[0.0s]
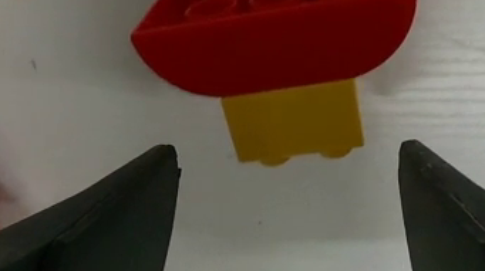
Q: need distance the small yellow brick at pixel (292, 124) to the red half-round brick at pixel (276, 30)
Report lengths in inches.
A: 1.0 inches
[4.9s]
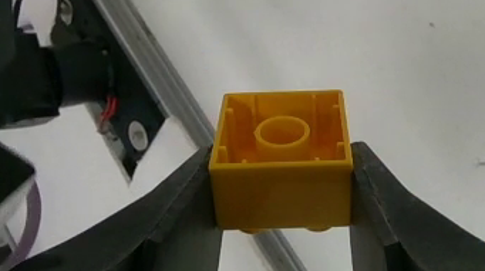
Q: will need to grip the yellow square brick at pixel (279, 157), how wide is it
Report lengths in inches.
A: 1.3 inches
